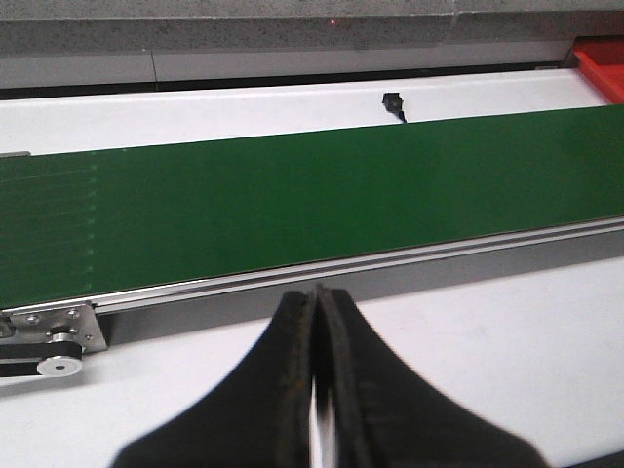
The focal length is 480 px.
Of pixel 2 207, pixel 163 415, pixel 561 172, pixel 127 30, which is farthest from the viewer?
pixel 127 30

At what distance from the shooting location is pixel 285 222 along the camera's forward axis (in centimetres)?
37.9

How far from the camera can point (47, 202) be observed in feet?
1.217

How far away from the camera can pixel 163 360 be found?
368 mm

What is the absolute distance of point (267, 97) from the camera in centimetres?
60.1

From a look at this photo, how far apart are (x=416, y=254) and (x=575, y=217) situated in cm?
14.6

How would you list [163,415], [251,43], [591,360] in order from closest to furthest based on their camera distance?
1. [163,415]
2. [591,360]
3. [251,43]

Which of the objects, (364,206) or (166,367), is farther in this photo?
(364,206)

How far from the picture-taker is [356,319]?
0.335 ft

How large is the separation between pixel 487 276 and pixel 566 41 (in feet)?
1.382

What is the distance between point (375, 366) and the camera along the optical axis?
82 mm

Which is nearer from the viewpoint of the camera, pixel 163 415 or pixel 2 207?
pixel 163 415

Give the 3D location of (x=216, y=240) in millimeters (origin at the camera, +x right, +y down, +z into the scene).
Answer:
(-72, 21, 361)

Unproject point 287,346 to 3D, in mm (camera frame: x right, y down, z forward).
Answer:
(-5, 25, 90)

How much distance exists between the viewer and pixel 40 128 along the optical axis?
1.711 ft

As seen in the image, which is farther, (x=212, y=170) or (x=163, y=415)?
(x=212, y=170)

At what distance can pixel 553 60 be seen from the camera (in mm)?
703

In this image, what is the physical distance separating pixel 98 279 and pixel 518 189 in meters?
0.350

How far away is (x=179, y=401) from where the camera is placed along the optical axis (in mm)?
349

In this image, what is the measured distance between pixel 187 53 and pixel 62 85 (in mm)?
153

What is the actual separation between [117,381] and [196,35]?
1.219 ft

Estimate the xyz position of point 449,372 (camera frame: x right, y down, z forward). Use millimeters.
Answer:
(109, 128, 383)

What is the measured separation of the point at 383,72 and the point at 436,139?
0.226m
